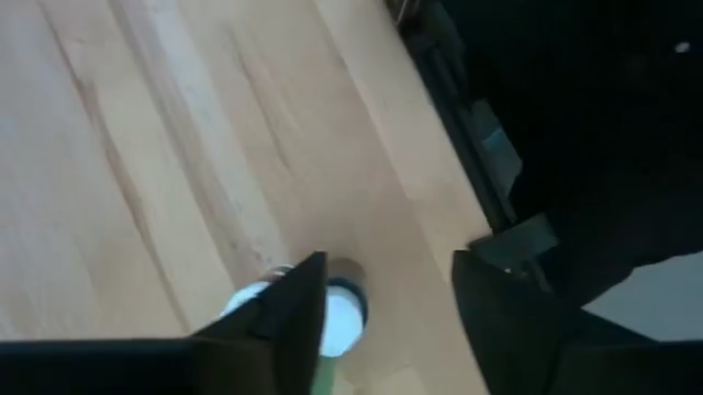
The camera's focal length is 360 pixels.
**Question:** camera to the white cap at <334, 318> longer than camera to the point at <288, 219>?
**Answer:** No.

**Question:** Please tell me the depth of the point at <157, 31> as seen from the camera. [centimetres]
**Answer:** 26.0cm.

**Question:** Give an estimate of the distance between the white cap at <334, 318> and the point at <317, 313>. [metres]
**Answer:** 0.070m

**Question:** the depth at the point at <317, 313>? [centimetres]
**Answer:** Somewhere near 9.0cm.

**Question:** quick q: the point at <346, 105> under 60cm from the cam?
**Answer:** Yes.

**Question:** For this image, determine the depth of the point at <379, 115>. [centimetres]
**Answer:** The point at <379, 115> sits about 25.7cm away.

